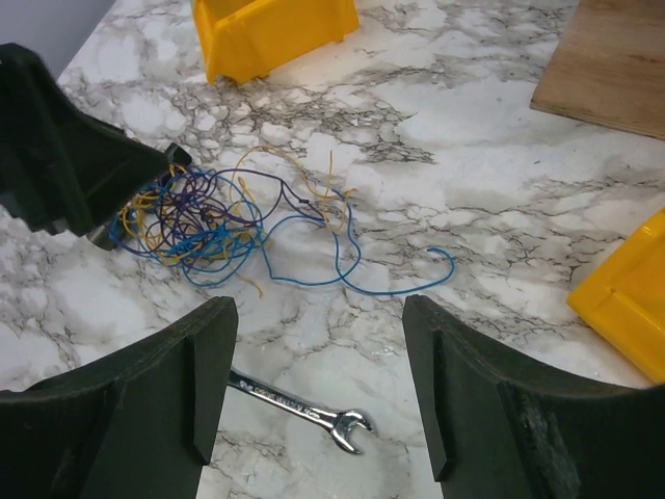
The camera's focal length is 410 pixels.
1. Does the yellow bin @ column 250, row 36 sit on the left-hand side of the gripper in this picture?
yes
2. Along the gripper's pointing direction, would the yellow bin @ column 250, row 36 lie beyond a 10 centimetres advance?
yes
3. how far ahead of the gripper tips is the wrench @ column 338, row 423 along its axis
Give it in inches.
0.5 inches
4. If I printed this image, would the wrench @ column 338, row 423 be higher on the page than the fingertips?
no
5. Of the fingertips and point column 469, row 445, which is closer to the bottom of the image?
point column 469, row 445
